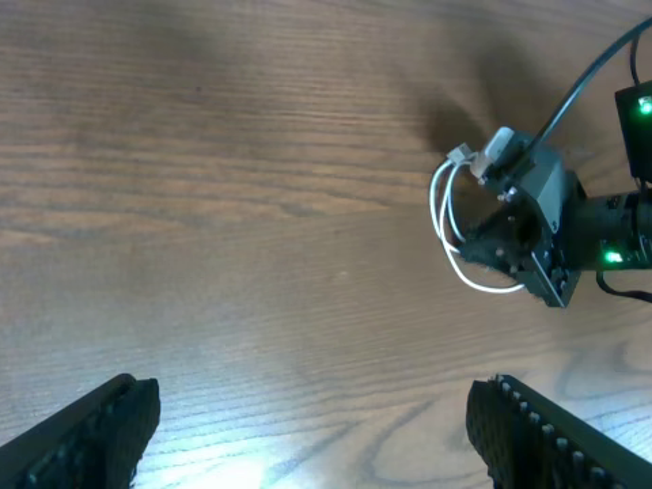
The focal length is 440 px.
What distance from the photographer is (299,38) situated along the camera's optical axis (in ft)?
1.286

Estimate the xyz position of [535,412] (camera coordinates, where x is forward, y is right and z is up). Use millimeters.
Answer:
(78, 37, -30)

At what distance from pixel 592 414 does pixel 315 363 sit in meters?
0.334

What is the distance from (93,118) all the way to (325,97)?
191 millimetres

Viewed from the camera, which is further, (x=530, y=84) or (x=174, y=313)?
(x=530, y=84)

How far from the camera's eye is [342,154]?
397 mm

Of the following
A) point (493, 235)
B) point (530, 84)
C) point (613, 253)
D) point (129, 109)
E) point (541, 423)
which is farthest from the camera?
point (530, 84)

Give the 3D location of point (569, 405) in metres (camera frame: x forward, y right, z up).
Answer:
(0.474, 0.260, -0.172)

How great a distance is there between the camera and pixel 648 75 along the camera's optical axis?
580 mm

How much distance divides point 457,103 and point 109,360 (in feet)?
1.292

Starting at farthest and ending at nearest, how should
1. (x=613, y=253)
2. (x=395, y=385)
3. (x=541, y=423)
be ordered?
(x=395, y=385) → (x=613, y=253) → (x=541, y=423)

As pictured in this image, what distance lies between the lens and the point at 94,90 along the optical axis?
12.72 inches

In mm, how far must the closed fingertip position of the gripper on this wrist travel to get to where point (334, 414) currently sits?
297

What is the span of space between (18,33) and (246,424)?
1.094ft

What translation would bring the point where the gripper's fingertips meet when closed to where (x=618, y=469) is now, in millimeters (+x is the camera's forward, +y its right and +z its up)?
(-33, 44, 2)

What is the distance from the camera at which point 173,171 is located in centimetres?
33.9

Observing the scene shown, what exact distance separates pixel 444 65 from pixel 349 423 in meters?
0.358

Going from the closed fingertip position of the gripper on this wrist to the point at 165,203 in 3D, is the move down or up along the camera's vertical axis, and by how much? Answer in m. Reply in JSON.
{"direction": "up", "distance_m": 0.066}

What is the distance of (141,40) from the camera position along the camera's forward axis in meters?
0.339

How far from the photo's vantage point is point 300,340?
0.366 metres

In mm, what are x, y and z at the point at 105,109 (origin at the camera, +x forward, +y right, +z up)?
(325, -165, 101)

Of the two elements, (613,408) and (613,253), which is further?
(613,408)

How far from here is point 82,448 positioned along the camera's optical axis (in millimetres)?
69

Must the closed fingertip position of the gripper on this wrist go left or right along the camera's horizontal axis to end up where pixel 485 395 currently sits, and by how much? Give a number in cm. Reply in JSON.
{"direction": "right", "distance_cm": 3.7}

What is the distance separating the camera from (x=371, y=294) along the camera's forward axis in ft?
1.298

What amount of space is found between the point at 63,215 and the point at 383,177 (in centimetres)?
26.5

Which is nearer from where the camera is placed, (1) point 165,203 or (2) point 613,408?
(1) point 165,203
